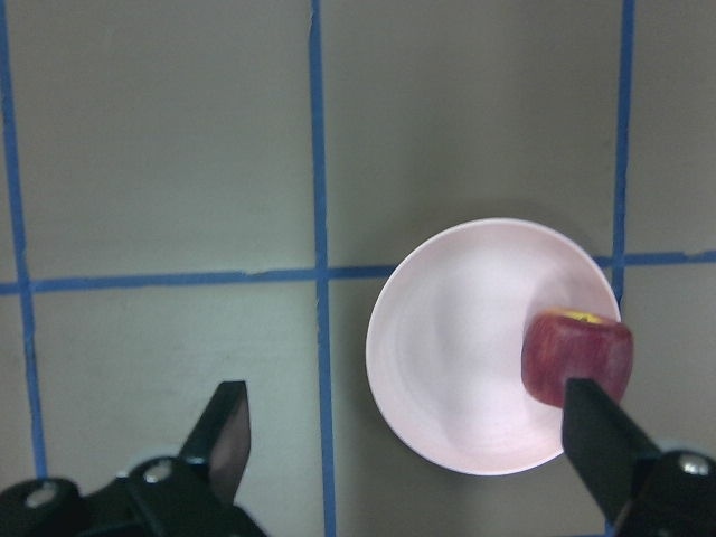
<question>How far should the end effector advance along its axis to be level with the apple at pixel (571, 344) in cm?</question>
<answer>19.2 centimeters</answer>
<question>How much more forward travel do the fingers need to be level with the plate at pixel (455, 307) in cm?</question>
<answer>25.6 centimeters</answer>
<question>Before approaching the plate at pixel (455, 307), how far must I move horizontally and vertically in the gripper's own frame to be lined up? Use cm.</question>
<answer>Right 5.4 centimeters, down 4.7 centimeters</answer>
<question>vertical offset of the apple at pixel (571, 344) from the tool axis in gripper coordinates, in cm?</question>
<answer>Down 5.4 centimeters</answer>
